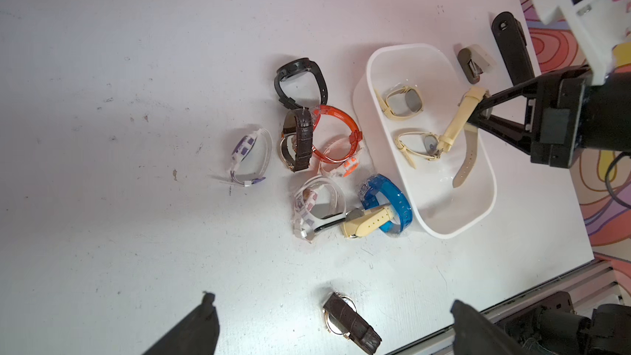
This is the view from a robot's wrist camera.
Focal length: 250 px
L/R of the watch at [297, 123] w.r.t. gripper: left
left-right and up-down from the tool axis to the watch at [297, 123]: 0.035 m to the left / 0.020 m up
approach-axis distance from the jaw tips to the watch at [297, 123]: 0.192 m
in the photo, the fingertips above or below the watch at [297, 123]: below
